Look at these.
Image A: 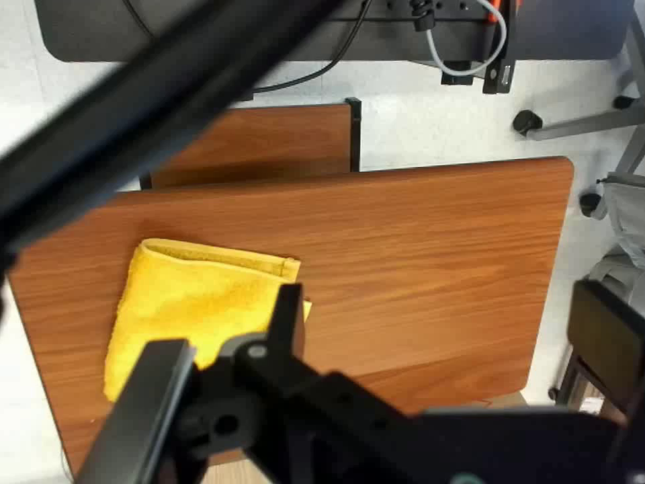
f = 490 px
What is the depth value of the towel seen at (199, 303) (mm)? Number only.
482

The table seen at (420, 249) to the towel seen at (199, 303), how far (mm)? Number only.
236

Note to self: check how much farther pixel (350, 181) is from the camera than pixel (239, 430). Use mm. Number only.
378

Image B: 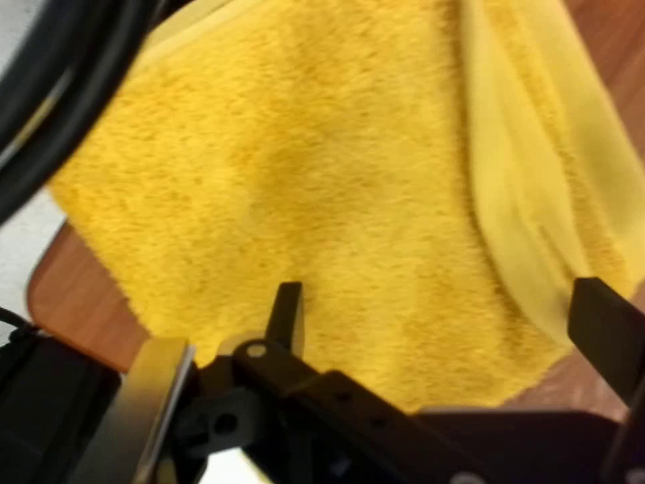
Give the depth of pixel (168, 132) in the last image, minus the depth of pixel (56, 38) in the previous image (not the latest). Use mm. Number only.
-251

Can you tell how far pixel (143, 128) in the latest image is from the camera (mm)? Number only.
164

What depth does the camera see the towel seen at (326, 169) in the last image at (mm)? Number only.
168

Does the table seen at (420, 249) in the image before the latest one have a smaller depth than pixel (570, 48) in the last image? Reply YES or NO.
NO

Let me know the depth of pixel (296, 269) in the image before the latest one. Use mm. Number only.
498

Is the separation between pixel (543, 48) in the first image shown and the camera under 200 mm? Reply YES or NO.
NO

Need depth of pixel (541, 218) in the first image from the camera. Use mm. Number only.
557

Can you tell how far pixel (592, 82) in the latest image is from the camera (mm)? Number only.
165

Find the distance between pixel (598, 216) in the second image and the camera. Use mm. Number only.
174

